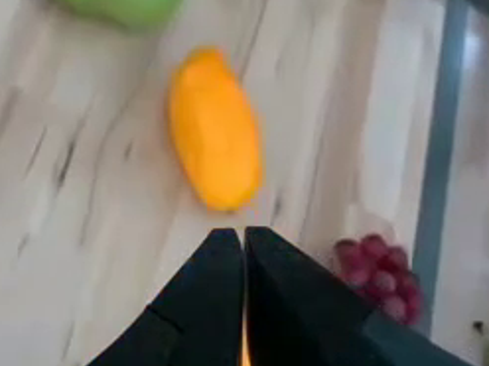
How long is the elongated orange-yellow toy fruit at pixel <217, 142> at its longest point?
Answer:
About 107 mm.
